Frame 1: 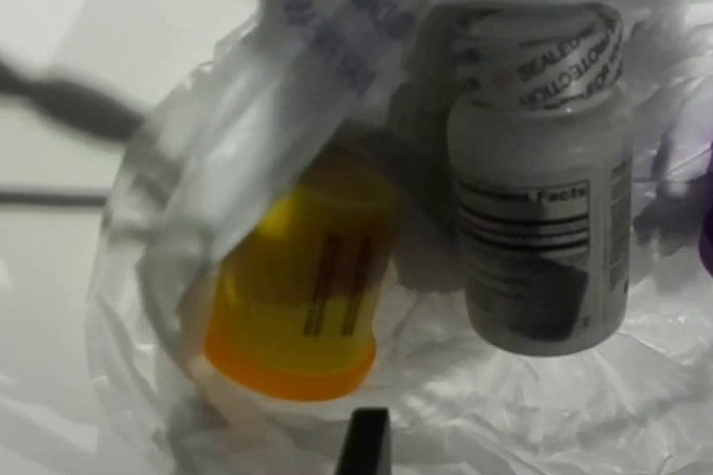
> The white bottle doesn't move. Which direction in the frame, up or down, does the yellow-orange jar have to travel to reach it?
up
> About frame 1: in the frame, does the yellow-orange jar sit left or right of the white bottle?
left
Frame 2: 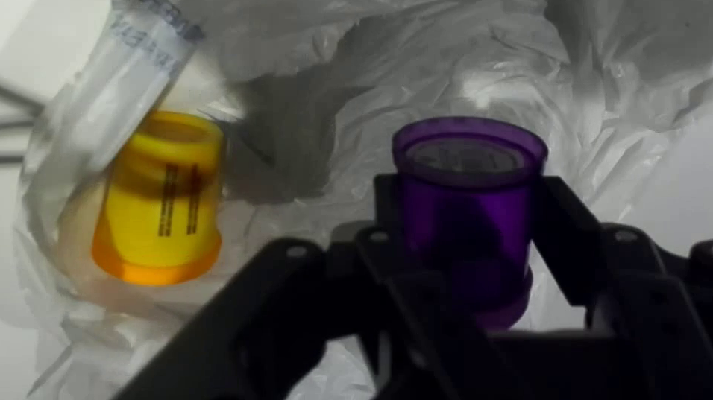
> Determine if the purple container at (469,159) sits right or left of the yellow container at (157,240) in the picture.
right
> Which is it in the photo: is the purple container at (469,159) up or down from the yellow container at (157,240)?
up
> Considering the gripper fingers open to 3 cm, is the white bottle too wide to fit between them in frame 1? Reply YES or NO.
YES
